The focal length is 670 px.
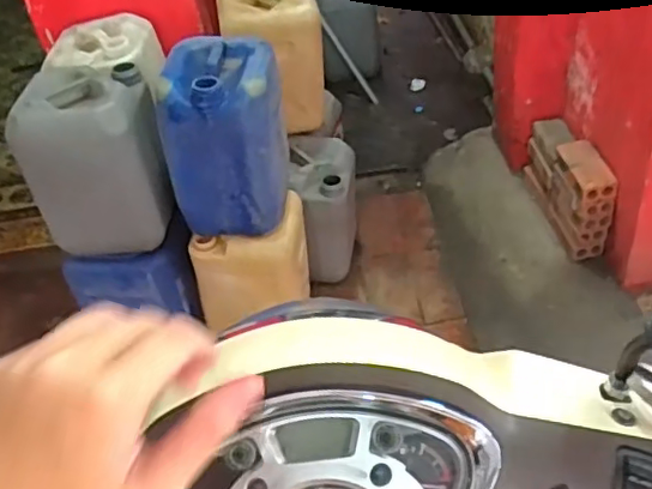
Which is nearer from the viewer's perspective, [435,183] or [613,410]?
[613,410]

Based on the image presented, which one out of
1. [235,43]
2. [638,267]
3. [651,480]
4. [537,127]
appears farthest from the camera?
[537,127]

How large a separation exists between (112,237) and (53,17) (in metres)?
0.65

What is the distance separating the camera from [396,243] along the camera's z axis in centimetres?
217.3

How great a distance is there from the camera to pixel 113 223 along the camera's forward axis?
1546mm

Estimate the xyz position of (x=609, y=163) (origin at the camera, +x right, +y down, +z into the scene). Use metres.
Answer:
(0.772, -0.220, 1.802)

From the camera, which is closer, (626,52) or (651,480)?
(651,480)

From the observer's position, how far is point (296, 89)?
1900mm

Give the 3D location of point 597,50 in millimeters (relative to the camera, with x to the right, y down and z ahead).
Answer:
(736, -525, 1796)

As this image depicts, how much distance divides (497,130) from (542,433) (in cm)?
205.0

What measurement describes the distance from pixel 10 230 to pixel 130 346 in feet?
7.45

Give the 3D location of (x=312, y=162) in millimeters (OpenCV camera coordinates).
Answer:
(-38, -229, 1864)

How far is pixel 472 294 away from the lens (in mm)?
1882

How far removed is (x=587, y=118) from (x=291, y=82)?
0.85 m

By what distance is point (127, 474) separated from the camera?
0.27 metres

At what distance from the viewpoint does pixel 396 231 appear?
2219 millimetres

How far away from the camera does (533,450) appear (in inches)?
14.81

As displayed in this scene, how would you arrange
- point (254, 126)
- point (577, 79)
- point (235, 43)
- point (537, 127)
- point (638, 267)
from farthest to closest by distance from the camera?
point (537, 127) > point (577, 79) > point (638, 267) > point (235, 43) > point (254, 126)

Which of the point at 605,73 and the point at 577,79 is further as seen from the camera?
the point at 577,79

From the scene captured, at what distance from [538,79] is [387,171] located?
0.69 meters

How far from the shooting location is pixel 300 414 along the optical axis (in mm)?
390

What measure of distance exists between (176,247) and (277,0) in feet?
2.34

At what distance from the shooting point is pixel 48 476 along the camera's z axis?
0.25 meters
